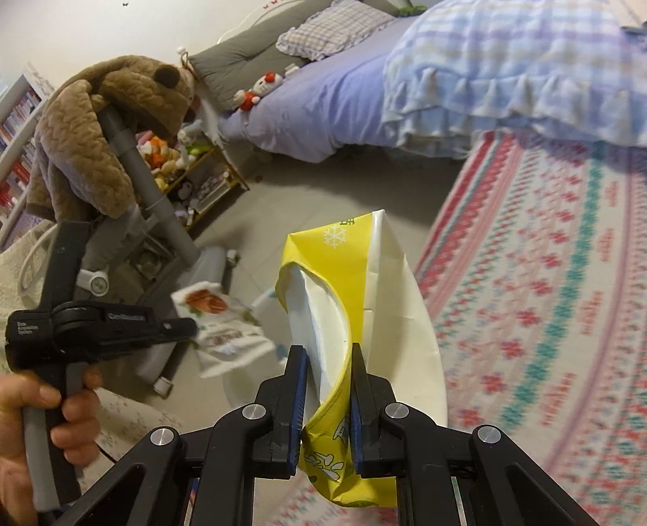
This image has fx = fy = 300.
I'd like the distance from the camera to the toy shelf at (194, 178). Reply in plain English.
In this image, the depth of the toy shelf at (194, 178) is roughly 156.2 cm.
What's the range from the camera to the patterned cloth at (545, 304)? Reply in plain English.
In this image, the depth of the patterned cloth at (545, 304) is roughly 18.4 cm.
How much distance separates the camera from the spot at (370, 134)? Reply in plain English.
The camera sees the spot at (370, 134) at a depth of 67.1 cm.
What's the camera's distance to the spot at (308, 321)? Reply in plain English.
Along the camera's viewing axis, the spot at (308, 321) is 10.6 cm out.
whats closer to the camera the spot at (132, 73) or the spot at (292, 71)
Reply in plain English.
Comparing the spot at (132, 73) and the spot at (292, 71), the smaller distance from the camera belongs to the spot at (132, 73).
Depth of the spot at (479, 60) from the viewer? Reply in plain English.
The scene depth at the spot at (479, 60) is 28.2 cm.
